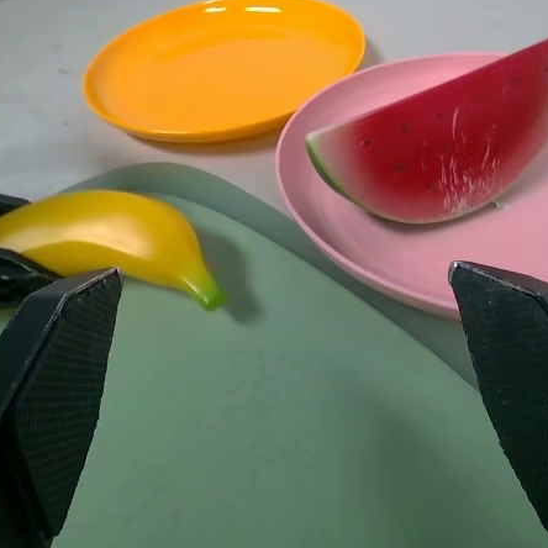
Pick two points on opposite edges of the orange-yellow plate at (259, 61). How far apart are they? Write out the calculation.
True size ≈ 19.9 cm
Edges: (85, 95), (364, 42)
Size in the image = √((364 − 85)² + (95 − 42)²) = 284 px
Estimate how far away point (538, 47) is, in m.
0.209
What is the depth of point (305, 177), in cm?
24.5
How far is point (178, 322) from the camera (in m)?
0.222
